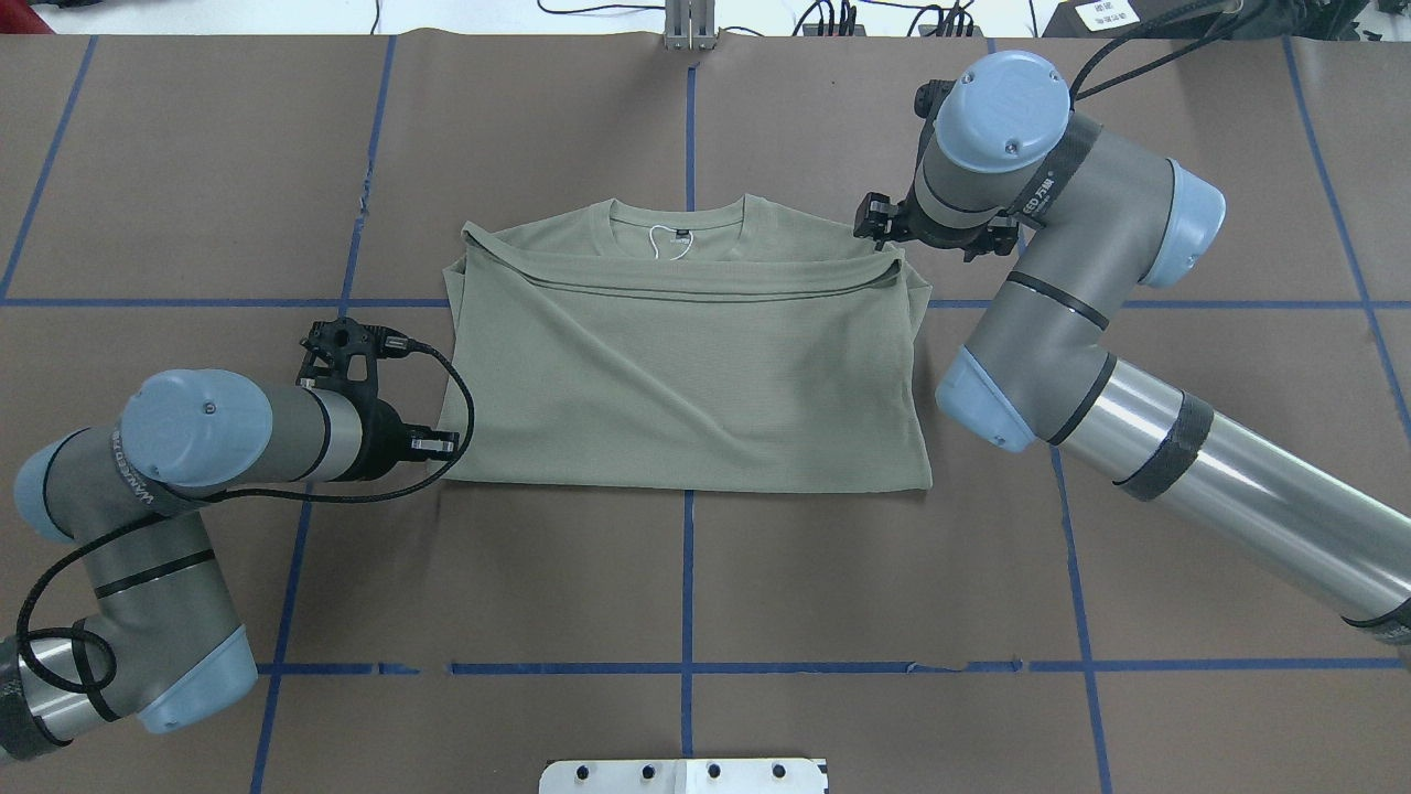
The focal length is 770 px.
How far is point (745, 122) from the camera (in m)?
0.991
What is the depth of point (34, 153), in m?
0.960
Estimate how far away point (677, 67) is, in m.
1.021
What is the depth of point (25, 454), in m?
0.822
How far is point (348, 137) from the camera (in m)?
0.977
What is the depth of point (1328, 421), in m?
0.856
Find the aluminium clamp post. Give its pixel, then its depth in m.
(689, 23), 0.990 m
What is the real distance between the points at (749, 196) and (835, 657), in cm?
53.9
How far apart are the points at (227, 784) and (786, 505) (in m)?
0.590
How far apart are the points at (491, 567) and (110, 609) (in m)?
0.326
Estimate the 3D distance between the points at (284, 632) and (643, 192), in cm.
62.1
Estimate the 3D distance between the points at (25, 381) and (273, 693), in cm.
47.0
